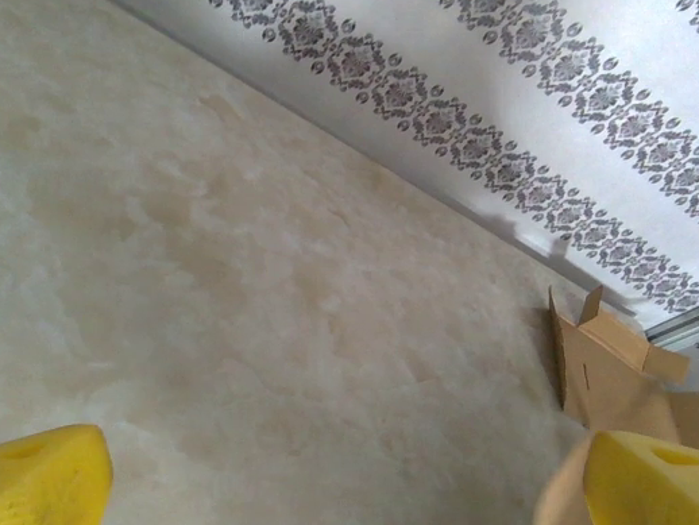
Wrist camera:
does the spot at pixel <231, 23> exceed 40 inches in distance from the camera
Return a boolean. Answer: False
Determine whether the spot at pixel <405, 474> is positioned at a distance of less than 40 inches from the camera. Return a boolean. Answer: True
Tell me how far it is between the spot at pixel <425, 134> and the spot at pixel <348, 85>. (Unit: inches) Answer: 4.3 inches.
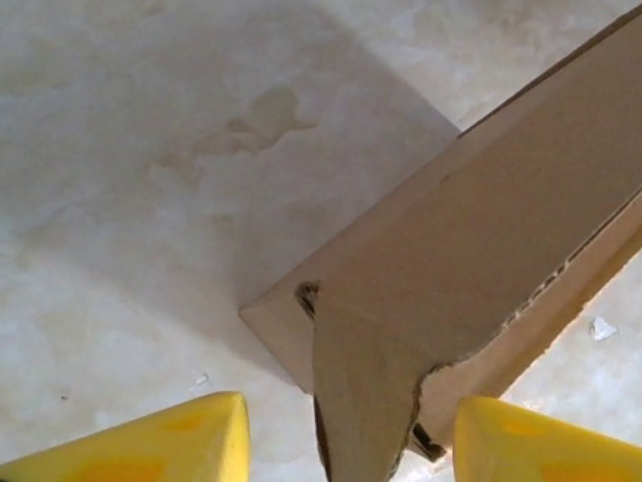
does the spot at pixel <511, 90> exceed 7 inches in distance from the camera
Return a boolean. Answer: True
Determine whether the spot at pixel <518, 385> is positioned at a distance of less than 8 inches from the camera. Return a boolean. Answer: False
Tell me how far it is between the spot at pixel <518, 385> and the spot at pixel <6, 21>. (Unit: inches) Answer: 12.1 inches.
